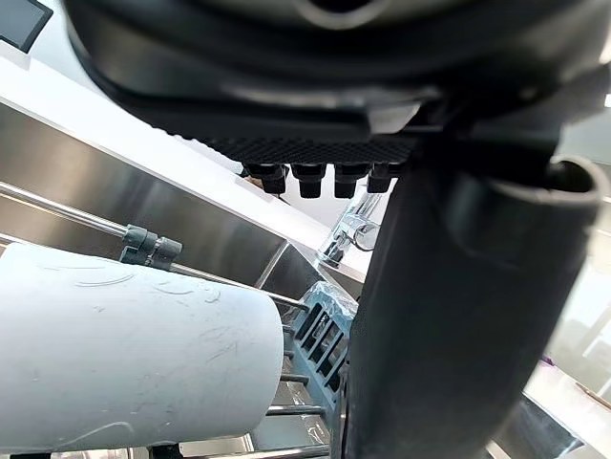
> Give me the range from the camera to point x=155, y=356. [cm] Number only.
10.8
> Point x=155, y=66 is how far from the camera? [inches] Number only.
1.7
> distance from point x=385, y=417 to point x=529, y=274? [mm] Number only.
45
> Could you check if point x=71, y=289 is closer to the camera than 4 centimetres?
no
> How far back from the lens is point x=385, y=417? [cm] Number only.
6.6
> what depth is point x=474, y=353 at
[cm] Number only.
5.3
